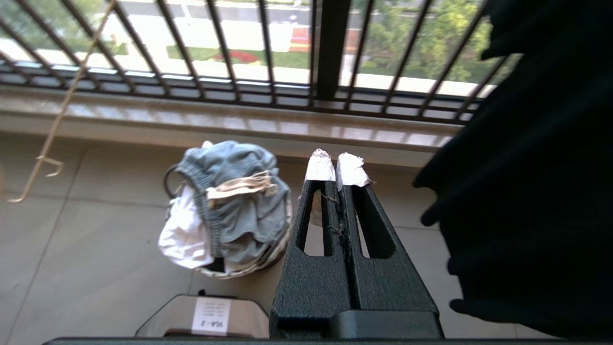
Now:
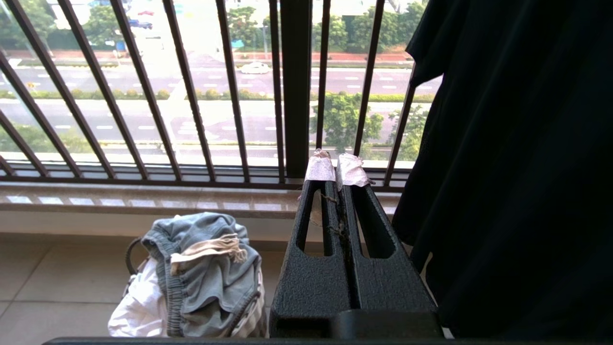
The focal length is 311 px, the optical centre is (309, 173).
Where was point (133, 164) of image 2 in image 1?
[150, 73]
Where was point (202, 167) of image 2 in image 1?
[225, 81]
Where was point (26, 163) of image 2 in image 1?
[38, 67]
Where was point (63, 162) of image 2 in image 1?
[76, 67]
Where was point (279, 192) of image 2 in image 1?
[307, 113]
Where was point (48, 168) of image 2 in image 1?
[64, 74]
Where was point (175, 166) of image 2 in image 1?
[197, 79]
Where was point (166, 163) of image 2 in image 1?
[186, 73]
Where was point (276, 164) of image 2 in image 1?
[305, 80]
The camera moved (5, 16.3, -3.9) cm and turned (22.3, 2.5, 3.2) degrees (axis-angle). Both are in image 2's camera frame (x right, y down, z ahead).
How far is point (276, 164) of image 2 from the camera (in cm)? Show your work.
Same point in image 1: (305, 80)
Lens distortion: small
Without the rotation = (305, 80) rotated by (-22.3, -2.5, -3.2) degrees = (290, 204)
Parallax in y = 204 - 164 = 40 px
Pixels from centre = 204 - 173 = 31 px
Depth = (focal length * move down - pixels from centre * move ahead) / parallax = (311 * 16.3 - 31 * (-3.9)) / 40 = (5069.3 - (-120.9)) / 40 = 5190.2 / 40 = 129.8 cm
